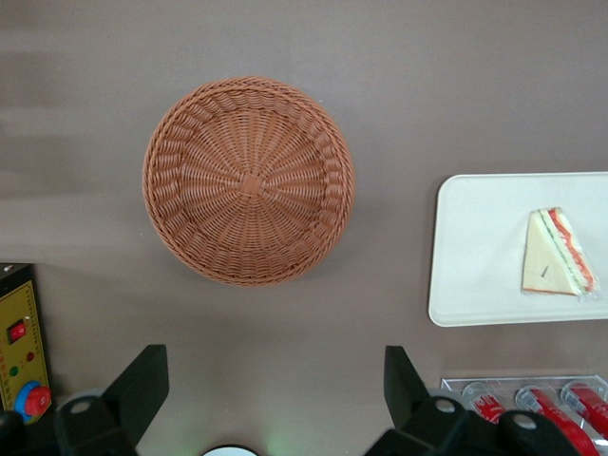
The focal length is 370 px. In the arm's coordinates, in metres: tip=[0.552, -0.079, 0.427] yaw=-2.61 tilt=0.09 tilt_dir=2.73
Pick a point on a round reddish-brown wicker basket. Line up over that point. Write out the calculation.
Round reddish-brown wicker basket: at (250, 176)
Going straight down, the gripper lands at: (282, 203)
Gap right in the picture ≈ -0.047 m
Gap up in the picture ≈ 0.043 m
Picture right, in the arm's axes = (cos(yaw), sin(yaw)) = (cos(-2.61), sin(-2.61)) = (-0.862, -0.507)
Picture up, in the arm's axes = (-sin(yaw), cos(yaw)) = (0.507, -0.862)
Move = gap right × picture right + gap up × picture up = -0.047 × (-0.862, -0.507) + 0.043 × (0.507, -0.862) = (0.062, -0.013) m
New position = tip + move = (0.552, -0.079) + (0.062, -0.013) = (0.614, -0.092) m
Length of the move = √(0.062² + (-0.013)²) = 0.063 m
Already lined up (within 0.02 m)? 0.063 ≥ 0.02, so no
